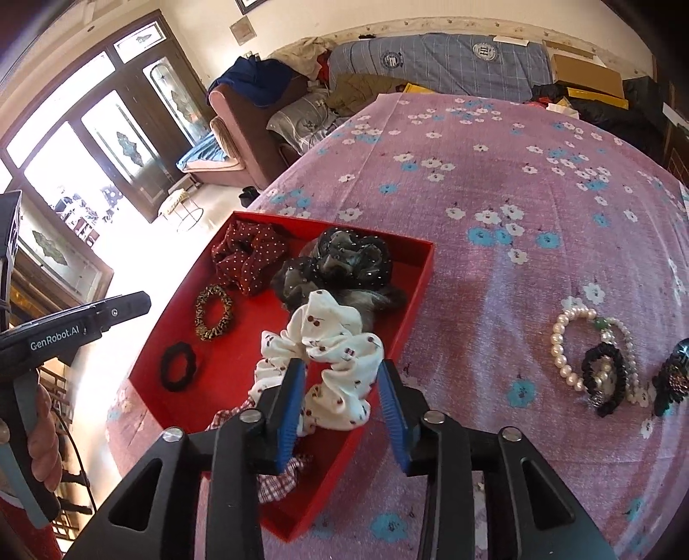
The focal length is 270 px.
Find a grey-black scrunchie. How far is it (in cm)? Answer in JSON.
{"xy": [340, 263], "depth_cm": 18.1}
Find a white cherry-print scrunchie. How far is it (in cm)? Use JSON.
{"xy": [332, 349], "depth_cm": 14.3}
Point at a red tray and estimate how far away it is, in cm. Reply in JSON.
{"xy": [414, 297], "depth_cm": 17.3}
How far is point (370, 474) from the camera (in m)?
0.15
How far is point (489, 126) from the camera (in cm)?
32.5
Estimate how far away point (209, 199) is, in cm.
226.5
